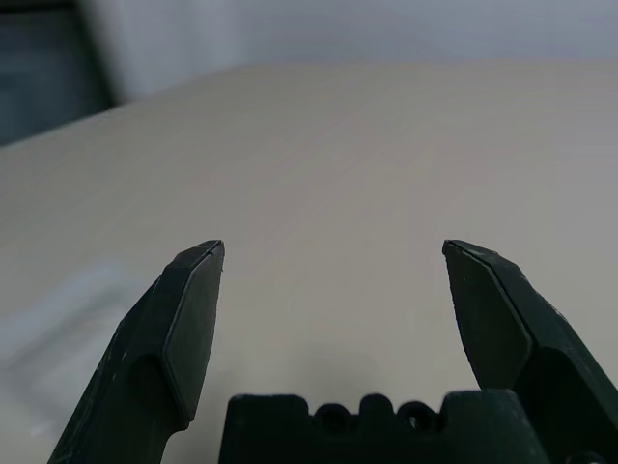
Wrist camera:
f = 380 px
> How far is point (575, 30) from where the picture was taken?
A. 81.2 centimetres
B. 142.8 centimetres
A
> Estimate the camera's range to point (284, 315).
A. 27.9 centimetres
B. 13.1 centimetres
A
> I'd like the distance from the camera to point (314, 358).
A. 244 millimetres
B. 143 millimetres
A
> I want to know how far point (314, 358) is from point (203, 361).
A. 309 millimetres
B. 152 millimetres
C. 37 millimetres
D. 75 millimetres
B
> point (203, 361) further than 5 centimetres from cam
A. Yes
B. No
A
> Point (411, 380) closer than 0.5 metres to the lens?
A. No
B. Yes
B
